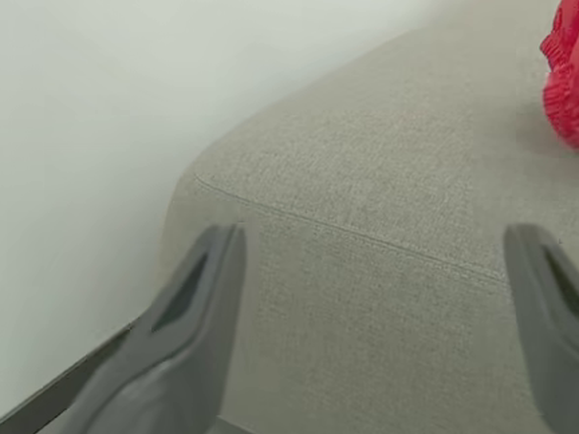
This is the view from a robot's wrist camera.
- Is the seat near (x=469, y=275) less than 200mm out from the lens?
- nope
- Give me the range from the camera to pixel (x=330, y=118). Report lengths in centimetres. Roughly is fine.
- approx. 57cm
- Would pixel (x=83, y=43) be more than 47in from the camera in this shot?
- nope
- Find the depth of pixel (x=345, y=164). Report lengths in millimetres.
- approx. 508mm
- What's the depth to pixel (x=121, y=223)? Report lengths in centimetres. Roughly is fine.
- approx. 80cm
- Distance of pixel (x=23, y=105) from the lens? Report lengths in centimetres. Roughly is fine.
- approx. 66cm
